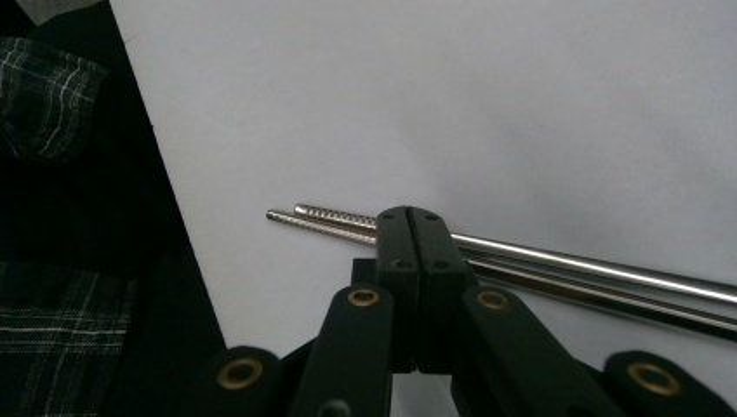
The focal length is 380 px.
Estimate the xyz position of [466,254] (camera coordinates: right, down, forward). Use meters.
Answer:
(0.026, 0.012, 0.099)

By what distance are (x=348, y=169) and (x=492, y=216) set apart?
47mm

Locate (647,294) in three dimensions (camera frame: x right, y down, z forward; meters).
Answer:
(0.072, 0.022, 0.097)

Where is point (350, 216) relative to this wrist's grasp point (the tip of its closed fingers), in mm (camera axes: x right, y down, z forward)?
(-14, -4, 4)

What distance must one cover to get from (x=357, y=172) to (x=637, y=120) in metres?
0.085

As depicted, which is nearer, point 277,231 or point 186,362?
point 277,231

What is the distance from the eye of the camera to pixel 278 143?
5.17 inches

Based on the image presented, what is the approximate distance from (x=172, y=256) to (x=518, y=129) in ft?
0.695

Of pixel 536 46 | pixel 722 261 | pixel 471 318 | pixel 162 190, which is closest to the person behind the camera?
pixel 471 318

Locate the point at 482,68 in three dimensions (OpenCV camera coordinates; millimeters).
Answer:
(39, -47, 127)

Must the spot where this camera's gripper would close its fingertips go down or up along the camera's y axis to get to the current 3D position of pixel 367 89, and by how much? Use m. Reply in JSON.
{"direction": "up", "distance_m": 0.048}

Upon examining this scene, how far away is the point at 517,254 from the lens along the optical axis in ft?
0.342

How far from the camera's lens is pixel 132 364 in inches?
8.11

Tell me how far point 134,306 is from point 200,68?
5.87 inches

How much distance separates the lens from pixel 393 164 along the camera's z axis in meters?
0.121

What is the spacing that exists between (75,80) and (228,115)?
150 mm

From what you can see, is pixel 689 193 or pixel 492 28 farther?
pixel 492 28

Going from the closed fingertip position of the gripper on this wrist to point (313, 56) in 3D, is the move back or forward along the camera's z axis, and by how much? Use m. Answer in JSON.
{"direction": "forward", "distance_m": 0.030}

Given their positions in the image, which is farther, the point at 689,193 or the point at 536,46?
the point at 536,46

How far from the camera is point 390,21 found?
5.56 inches

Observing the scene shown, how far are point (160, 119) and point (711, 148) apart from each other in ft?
0.596

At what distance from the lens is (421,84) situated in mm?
129

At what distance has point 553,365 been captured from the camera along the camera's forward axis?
5.2 centimetres

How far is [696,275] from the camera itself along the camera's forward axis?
0.312 feet

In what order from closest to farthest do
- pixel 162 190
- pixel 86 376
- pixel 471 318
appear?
pixel 471 318, pixel 86 376, pixel 162 190

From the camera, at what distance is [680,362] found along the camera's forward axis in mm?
88

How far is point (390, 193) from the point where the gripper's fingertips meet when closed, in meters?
0.012
